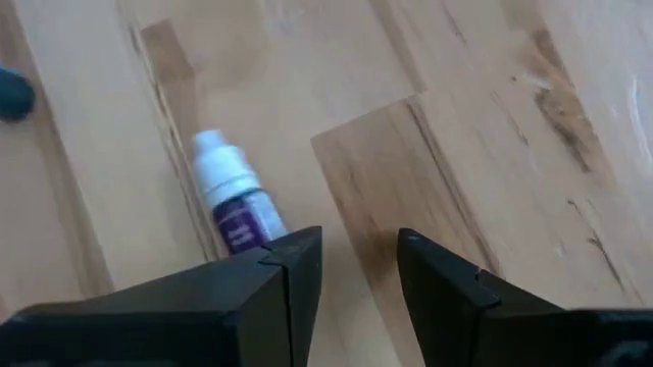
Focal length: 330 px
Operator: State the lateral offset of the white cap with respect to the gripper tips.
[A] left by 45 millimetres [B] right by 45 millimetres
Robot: [A]
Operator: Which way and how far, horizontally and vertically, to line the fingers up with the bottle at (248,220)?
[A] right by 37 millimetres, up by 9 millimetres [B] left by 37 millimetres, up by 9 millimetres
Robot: [B]
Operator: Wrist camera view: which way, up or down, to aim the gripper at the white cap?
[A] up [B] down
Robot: [A]
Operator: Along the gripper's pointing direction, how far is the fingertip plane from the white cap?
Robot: 5 millimetres
